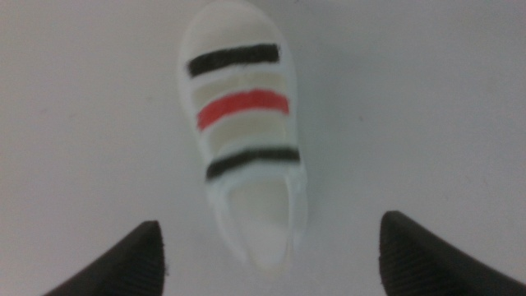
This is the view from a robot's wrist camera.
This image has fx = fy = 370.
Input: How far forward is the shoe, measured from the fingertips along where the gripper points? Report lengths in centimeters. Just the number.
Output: 4.6
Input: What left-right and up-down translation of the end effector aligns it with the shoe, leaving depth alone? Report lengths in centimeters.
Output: 1.2 left and 1.7 up
